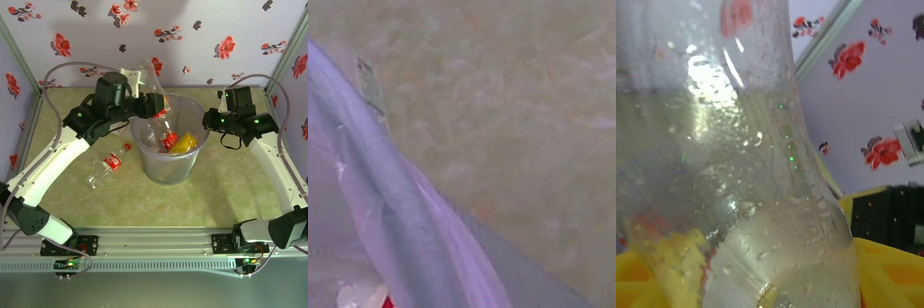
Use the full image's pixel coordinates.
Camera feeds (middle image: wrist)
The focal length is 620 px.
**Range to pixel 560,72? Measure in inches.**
16.2 inches

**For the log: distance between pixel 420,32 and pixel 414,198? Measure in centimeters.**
39.4 centimeters

